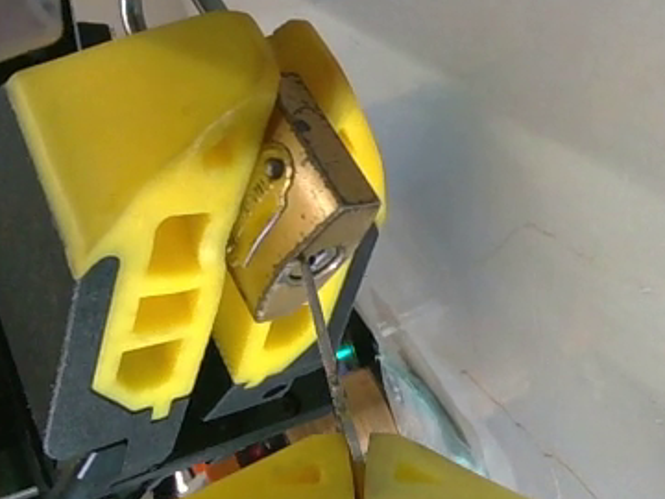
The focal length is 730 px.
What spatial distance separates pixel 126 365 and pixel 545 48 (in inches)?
3.13

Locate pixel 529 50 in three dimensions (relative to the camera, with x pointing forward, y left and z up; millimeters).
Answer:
(106, -29, 30)

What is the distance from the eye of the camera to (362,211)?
10.1 centimetres

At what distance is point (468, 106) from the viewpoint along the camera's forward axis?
0.137 meters

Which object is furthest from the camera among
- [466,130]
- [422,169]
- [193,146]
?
[422,169]

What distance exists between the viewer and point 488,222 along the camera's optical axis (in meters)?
0.153

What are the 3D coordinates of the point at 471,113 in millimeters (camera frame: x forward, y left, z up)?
(137, -27, 26)

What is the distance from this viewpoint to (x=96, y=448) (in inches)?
4.72

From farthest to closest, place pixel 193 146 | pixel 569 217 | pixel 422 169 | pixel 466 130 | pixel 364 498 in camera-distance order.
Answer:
pixel 422 169
pixel 466 130
pixel 569 217
pixel 193 146
pixel 364 498

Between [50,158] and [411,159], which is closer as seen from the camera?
[50,158]

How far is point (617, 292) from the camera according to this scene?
0.112m

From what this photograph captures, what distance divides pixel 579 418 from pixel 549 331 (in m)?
0.020

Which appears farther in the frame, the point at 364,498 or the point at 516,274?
the point at 516,274

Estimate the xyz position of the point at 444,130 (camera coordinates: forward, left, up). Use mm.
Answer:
(154, -24, 26)

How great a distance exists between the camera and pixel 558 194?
0.117 m

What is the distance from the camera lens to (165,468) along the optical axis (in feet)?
0.459

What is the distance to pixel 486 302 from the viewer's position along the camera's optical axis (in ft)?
0.572

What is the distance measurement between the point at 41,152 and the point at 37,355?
3.1cm

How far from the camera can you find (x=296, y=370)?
0.146 meters

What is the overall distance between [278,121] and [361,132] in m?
0.017

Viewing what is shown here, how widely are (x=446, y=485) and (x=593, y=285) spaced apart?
5.4cm

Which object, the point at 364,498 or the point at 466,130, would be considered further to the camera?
the point at 466,130
